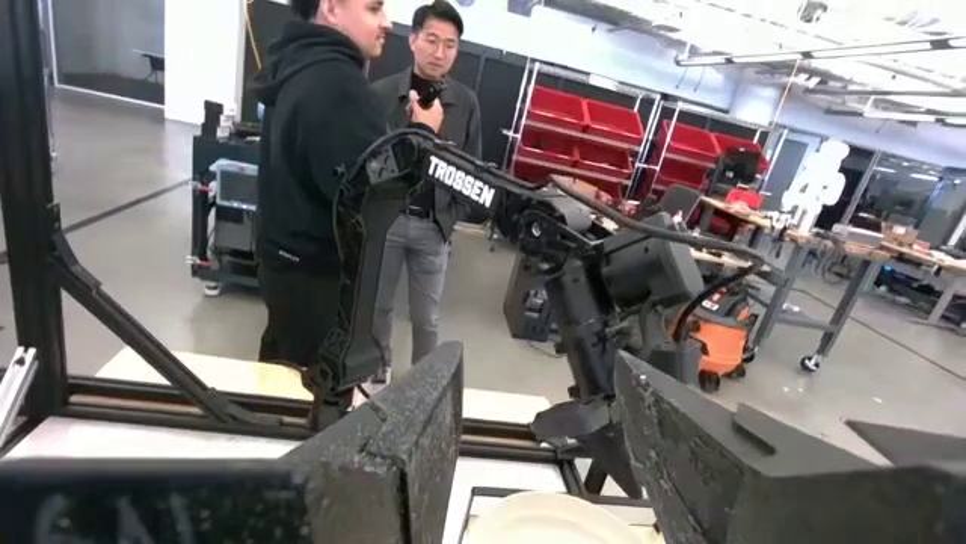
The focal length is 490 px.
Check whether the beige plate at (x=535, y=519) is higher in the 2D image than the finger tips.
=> no
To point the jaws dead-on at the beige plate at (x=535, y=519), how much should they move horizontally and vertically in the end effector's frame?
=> right by 3.4 centimeters; down by 30.2 centimeters
